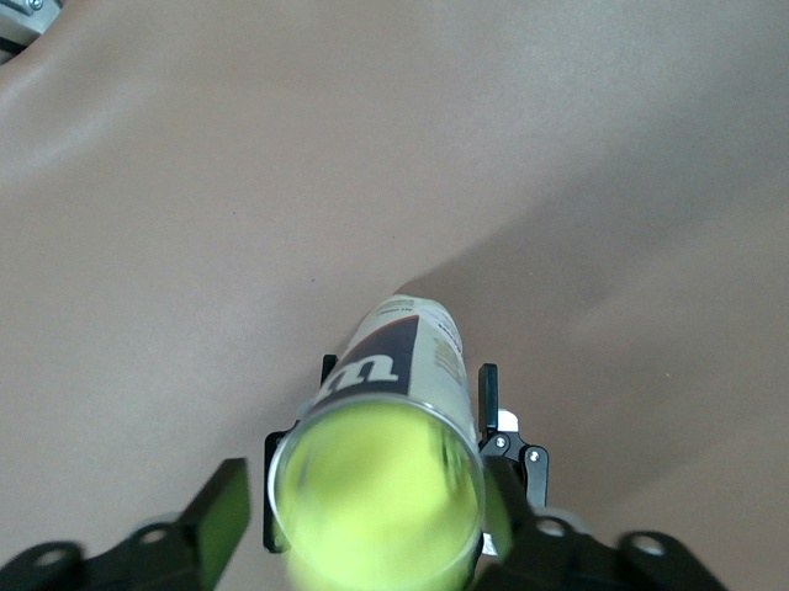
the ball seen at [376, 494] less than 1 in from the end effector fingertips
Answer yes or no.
yes

